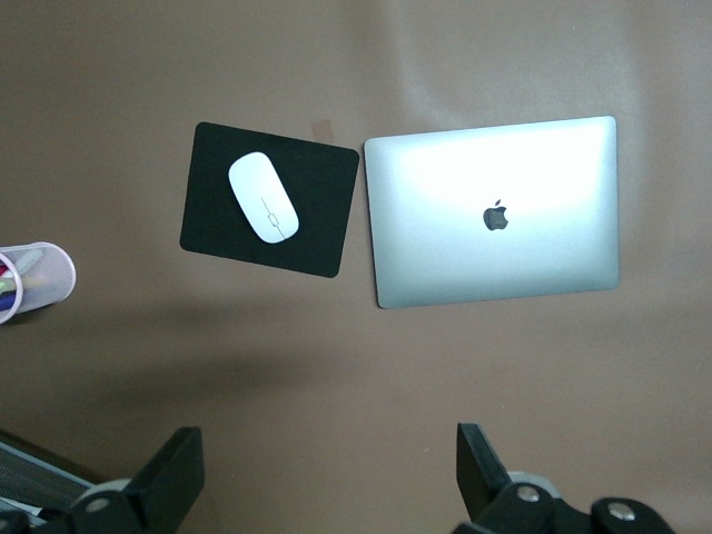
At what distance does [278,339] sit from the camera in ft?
1.853

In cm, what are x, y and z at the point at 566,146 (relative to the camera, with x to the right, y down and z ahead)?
(25.1, -15.2, 51.9)

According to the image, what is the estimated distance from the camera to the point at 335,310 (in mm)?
558

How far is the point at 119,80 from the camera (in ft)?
1.724

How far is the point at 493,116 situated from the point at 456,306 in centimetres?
23.8

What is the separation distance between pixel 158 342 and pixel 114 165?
0.767 ft

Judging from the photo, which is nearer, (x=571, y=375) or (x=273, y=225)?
(x=273, y=225)

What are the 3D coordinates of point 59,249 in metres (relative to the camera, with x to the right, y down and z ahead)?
(-0.388, -0.028, 0.553)

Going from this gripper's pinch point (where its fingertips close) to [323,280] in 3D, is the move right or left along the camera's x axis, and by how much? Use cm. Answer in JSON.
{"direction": "left", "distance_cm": 3.6}

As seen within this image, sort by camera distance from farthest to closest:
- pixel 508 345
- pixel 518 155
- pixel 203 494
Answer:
pixel 203 494, pixel 508 345, pixel 518 155

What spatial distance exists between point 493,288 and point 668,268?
0.222m

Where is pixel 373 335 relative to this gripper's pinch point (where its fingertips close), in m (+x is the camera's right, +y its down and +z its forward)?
(0.028, 0.020, 0.397)

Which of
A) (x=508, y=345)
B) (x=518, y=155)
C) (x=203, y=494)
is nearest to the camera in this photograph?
(x=518, y=155)

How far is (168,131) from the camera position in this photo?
1.747ft

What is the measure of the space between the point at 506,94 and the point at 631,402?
0.429 m

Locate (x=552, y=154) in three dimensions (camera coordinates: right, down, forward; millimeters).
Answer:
(234, -143, 520)

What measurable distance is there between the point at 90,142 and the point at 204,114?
0.492ft

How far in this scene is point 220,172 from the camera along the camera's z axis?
0.537 meters

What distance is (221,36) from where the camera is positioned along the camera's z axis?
0.516 meters

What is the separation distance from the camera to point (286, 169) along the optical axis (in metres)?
0.535

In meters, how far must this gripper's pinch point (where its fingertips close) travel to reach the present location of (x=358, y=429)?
0.441

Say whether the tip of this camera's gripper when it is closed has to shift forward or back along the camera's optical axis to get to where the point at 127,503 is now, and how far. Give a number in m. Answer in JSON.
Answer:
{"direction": "back", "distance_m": 0.059}

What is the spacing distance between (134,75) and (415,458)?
61.1cm

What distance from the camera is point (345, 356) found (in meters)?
0.566

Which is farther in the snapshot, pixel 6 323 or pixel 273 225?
pixel 6 323

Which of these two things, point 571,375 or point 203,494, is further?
point 203,494

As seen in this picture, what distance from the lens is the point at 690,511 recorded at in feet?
1.906
